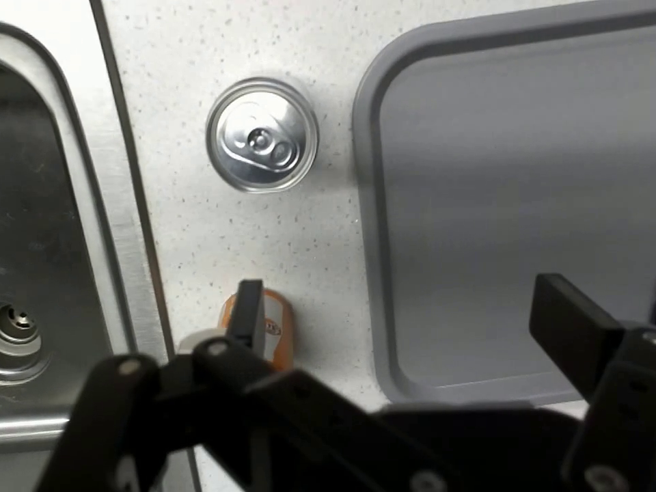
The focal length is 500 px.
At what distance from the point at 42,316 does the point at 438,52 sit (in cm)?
44.6

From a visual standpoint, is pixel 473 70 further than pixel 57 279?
No

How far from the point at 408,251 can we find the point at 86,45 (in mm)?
259

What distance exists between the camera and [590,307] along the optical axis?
0.14m

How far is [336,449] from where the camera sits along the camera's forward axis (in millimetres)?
79

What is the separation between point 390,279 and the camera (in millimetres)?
389

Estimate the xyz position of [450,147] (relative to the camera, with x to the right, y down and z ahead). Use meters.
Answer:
(0.085, -0.069, 0.353)

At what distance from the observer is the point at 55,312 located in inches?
19.53

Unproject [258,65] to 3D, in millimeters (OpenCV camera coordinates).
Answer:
(-45, -117, 323)

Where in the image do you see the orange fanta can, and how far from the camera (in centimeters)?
[281,331], 36.4 centimeters

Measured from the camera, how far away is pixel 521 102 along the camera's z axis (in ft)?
1.13

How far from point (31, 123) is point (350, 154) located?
28.8 cm

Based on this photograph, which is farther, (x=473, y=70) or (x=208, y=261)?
(x=208, y=261)

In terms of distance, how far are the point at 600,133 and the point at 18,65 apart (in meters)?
0.39

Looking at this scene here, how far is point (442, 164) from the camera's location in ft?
1.17

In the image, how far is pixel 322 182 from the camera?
356 mm

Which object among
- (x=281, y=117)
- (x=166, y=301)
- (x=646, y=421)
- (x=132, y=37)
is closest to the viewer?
(x=646, y=421)

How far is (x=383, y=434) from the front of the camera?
0.08 meters
